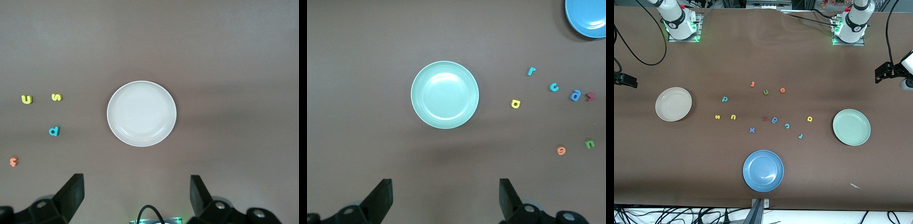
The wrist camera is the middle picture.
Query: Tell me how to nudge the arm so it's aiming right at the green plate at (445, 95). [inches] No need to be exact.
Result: left: 1 inch, up: 3 inches
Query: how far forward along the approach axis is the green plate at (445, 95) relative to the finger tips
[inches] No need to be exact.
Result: 15 inches
